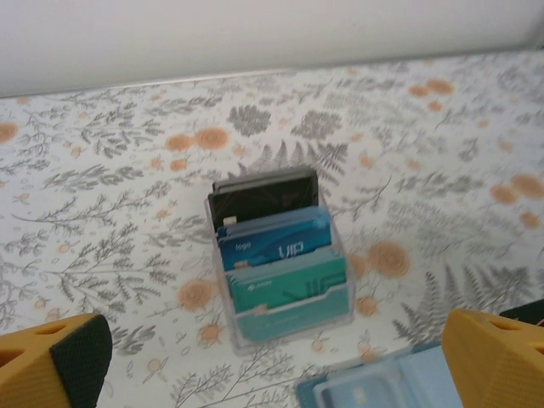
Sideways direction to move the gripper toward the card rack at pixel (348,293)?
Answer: Right.
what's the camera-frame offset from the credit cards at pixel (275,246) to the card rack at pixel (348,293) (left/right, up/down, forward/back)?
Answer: 5.9 cm right, 3.9 cm down, 0.2 cm back.
